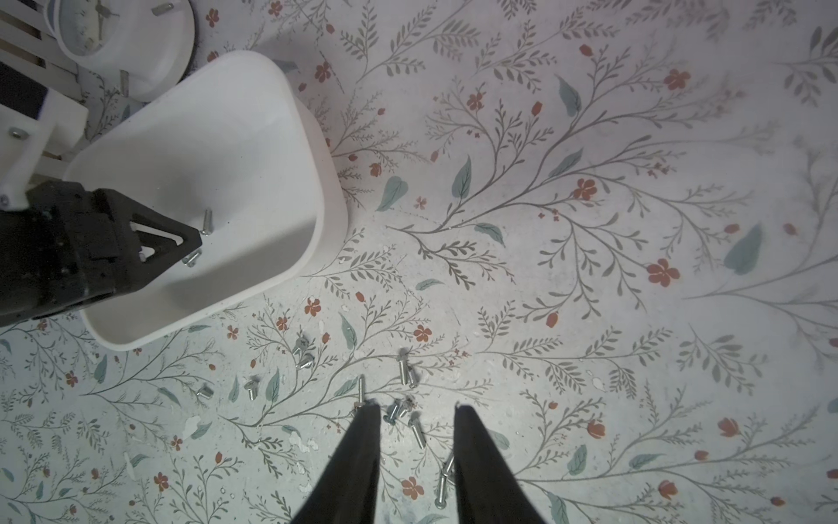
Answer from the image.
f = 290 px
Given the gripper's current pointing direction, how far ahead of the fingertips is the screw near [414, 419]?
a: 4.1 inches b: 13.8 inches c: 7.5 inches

a

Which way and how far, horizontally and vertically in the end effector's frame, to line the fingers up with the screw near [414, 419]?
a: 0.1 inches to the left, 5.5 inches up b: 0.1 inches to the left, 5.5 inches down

b

